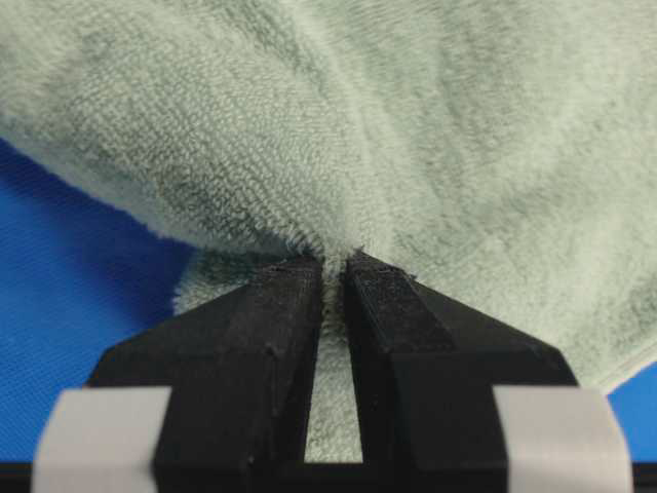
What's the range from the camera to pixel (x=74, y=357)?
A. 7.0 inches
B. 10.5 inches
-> A
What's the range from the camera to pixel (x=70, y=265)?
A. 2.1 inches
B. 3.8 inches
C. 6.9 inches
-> C
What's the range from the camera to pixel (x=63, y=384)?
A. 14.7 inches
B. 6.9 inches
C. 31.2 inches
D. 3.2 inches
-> B
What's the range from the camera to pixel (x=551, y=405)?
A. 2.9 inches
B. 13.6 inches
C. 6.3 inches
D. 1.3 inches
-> A
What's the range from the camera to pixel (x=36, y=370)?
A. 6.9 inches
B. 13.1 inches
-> A
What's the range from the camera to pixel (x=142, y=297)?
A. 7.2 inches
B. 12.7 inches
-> A
